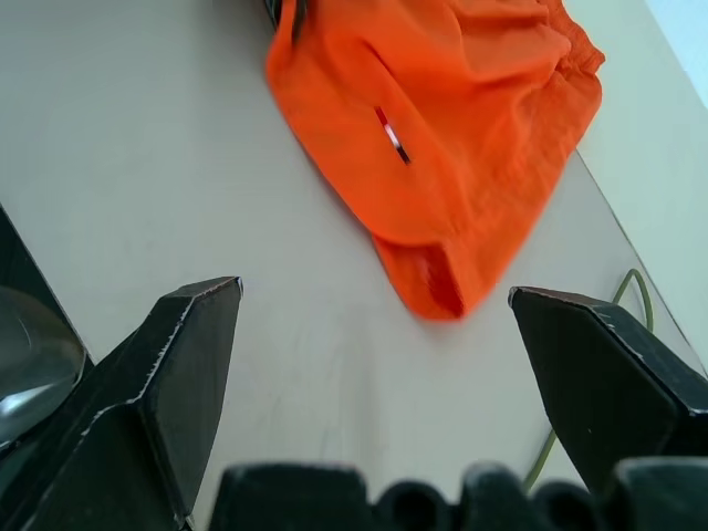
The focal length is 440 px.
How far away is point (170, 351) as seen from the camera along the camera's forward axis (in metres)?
0.063

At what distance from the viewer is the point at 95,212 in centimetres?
16.3

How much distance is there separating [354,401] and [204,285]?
4.91 inches

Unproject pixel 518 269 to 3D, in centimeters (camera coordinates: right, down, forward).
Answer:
(11.4, 0.4, 29.2)

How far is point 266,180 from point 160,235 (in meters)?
0.056

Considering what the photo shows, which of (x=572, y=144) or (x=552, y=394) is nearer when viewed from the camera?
(x=552, y=394)

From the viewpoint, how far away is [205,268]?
177 millimetres

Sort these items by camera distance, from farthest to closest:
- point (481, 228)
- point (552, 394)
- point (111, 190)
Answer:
point (481, 228) → point (111, 190) → point (552, 394)

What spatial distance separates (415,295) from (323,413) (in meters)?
0.076

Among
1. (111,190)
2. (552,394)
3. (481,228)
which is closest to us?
(552,394)

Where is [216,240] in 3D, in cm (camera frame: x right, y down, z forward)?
(-5.5, -1.0, 18.3)

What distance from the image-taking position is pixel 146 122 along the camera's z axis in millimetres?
184

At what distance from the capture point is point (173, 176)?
0.598ft

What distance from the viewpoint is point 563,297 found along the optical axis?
84 millimetres

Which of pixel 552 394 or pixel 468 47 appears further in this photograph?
pixel 468 47

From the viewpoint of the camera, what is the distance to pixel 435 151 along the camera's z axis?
0.238 metres

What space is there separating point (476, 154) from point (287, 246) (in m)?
0.150

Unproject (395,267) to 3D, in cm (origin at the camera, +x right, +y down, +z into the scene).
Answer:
(2.4, 0.2, 22.3)

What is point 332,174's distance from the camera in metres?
0.215

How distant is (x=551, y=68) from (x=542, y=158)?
69 millimetres

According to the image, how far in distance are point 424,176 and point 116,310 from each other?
159 mm

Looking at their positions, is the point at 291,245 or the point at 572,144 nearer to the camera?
the point at 291,245

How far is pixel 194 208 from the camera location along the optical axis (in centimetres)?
18.3
